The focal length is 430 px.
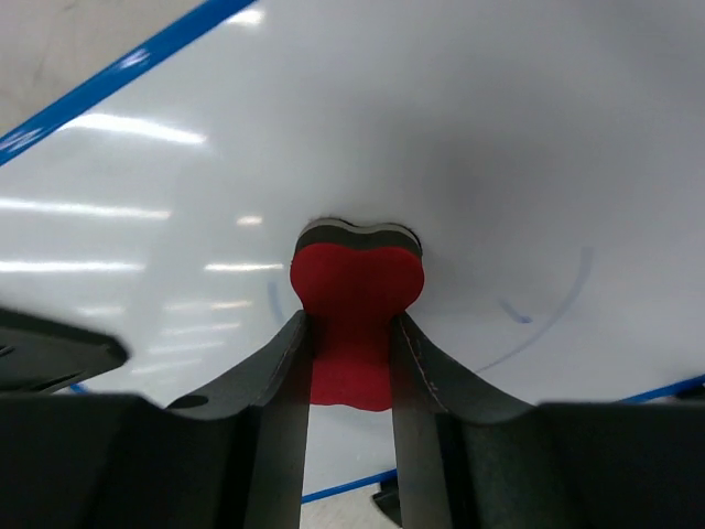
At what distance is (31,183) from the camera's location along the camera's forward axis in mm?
128

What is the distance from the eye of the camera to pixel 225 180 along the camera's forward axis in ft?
0.42

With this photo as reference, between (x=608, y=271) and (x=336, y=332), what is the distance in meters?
0.10

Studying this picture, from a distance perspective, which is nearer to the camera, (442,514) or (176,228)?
(442,514)

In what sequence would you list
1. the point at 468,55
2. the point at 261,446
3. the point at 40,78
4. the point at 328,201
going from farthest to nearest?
1. the point at 40,78
2. the point at 328,201
3. the point at 468,55
4. the point at 261,446

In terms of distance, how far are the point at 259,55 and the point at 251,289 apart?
7.7 centimetres

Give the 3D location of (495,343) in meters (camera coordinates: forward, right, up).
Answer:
(0.173, 0.057, -0.029)

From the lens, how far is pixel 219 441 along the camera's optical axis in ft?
0.15

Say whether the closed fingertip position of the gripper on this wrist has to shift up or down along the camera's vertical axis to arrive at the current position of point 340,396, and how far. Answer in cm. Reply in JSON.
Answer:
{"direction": "down", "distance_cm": 3.0}

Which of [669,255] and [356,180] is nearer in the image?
[356,180]

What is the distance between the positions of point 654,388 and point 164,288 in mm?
212

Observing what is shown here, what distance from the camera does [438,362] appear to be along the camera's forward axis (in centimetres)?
9.7

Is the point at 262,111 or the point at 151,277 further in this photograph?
the point at 151,277

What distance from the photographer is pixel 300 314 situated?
136 millimetres

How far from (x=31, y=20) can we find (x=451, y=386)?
397 millimetres

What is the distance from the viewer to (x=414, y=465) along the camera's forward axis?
82 mm

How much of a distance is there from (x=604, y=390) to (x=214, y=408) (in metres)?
0.19

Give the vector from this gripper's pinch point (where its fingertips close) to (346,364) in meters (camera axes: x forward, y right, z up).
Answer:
(0.004, -0.001, -0.016)

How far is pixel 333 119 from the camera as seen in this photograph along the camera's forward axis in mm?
120

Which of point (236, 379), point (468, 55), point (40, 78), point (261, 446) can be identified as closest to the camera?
point (261, 446)

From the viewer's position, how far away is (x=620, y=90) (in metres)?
0.12

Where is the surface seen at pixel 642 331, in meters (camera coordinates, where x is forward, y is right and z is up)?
(0.172, 0.117, -0.025)

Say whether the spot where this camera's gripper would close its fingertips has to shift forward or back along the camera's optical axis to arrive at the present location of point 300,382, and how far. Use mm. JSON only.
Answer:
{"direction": "back", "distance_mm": 47}

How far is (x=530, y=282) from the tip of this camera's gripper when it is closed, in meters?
0.07

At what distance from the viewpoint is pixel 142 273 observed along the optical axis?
0.15 metres

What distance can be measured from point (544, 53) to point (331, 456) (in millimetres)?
193

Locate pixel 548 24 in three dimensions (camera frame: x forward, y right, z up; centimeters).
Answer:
(10.9, 5.0, 6.3)
